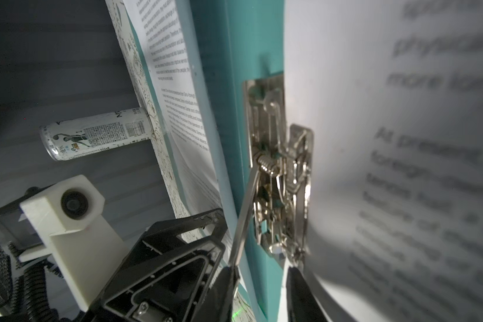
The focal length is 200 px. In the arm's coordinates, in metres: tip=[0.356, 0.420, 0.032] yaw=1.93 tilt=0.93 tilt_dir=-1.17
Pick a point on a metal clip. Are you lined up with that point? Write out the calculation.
Metal clip: pixel (282, 158)
Going straight down, the gripper lands at: (284, 258)
Offset right in the image ≈ -0.003 m
Offset up in the image ≈ 0.055 m
Image right, in the arm's axes = (cos(yaw), sin(yaw)) = (cos(1.93), sin(1.93)) = (-0.352, 0.936)
Image up, in the arm's axes = (-sin(yaw), cos(yaw)) = (-0.936, -0.352)
Move = offset right × image right + offset up × image up = -0.003 × (-0.352, 0.936) + 0.055 × (-0.936, -0.352) = (-0.050, -0.022) m
Goal = tip + move = (0.356, 0.420) + (-0.050, -0.022) = (0.306, 0.398) m
Distance to move = √((-0.050)² + (-0.022)²) = 0.055 m
Lined up (within 0.02 m)? 0.055 ≥ 0.02, so no
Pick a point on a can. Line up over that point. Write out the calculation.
Can: pixel (79, 137)
Going straight down, the gripper lands at: (284, 258)
Offset right in the image ≈ -0.357 m
Offset up in the image ≈ -0.024 m (measured parallel to the ground, though from here the point appears above the landing spot)
Image right, in the arm's axes = (cos(yaw), sin(yaw)) = (cos(1.93), sin(1.93)) = (-0.352, 0.936)
Image up, in the arm's axes = (-sin(yaw), cos(yaw)) = (-0.936, -0.352)
Move = offset right × image right + offset up × image up = -0.357 × (-0.352, 0.936) + (-0.024) × (-0.936, -0.352) = (0.148, -0.326) m
Goal = tip + move = (0.356, 0.420) + (0.148, -0.326) = (0.504, 0.094) m
Distance to move = √(0.148² + (-0.326)²) = 0.358 m
Lined up before the move (within 0.02 m)? 0.358 ≥ 0.02, so no
